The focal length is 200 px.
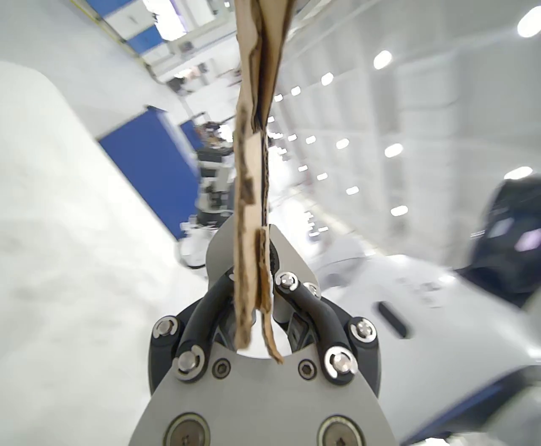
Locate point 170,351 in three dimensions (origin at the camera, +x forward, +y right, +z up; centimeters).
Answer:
(6.8, -3.2, -4.2)

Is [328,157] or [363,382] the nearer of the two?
[363,382]

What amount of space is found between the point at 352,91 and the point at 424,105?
1761 millimetres

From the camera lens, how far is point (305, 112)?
259.04 inches

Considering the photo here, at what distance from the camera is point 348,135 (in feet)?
18.557

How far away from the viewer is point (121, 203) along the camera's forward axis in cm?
51.8

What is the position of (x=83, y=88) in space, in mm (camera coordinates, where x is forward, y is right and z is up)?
(1973, -1908, 1482)

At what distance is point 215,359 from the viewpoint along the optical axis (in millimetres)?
63

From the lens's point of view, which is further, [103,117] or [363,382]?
[103,117]

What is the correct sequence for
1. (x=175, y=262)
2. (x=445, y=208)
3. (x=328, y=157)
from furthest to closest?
(x=328, y=157)
(x=445, y=208)
(x=175, y=262)

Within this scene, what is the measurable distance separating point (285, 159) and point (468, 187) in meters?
5.491

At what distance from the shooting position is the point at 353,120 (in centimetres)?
523.3

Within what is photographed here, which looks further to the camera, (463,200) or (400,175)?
(400,175)

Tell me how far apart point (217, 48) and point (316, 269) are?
282.18 inches

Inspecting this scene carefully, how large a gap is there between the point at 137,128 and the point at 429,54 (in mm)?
4719

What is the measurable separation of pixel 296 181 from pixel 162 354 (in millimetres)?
8305

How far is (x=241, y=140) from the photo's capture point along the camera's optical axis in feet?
0.209

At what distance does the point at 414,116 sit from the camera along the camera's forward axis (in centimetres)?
390.2

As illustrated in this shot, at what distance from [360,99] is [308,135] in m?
2.501

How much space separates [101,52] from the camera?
9.396 feet

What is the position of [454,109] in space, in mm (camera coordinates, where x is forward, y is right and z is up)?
(3242, 3319, 2076)

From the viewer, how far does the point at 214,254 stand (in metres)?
0.115

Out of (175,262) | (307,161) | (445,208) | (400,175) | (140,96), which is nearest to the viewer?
(175,262)
